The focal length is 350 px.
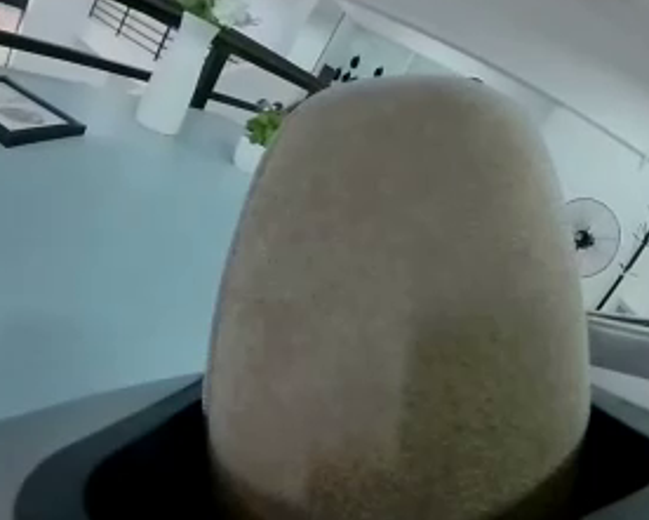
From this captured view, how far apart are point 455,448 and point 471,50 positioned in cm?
400.9

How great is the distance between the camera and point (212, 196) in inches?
22.03

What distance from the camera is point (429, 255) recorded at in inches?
3.04

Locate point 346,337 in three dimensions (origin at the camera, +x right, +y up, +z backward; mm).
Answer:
(5, -17, -79)

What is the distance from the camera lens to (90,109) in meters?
0.580

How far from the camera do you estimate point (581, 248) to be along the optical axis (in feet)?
9.583

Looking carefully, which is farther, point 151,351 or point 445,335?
point 151,351

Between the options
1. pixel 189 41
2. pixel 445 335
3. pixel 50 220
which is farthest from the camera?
pixel 189 41

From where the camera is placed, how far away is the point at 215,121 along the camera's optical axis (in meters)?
0.982

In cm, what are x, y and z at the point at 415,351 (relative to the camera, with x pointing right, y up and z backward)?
(1.9, -2.0, -7.6)

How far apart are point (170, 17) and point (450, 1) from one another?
11.537 feet

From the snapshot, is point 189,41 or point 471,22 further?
point 471,22

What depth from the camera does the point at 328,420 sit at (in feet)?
0.259

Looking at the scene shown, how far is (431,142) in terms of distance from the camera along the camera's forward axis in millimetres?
80

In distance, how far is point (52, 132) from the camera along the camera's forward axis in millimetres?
425

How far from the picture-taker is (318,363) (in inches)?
3.16

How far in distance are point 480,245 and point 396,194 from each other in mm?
23

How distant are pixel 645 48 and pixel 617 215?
180.3cm

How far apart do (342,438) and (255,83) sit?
12.536 feet

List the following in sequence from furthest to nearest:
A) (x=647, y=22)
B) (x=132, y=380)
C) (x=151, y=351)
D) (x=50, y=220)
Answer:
(x=647, y=22) > (x=50, y=220) > (x=151, y=351) > (x=132, y=380)

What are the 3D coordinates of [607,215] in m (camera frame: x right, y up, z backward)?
(2.705, 0.338, -2.752)

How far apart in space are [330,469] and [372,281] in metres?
0.045

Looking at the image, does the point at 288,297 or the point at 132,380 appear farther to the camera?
the point at 132,380
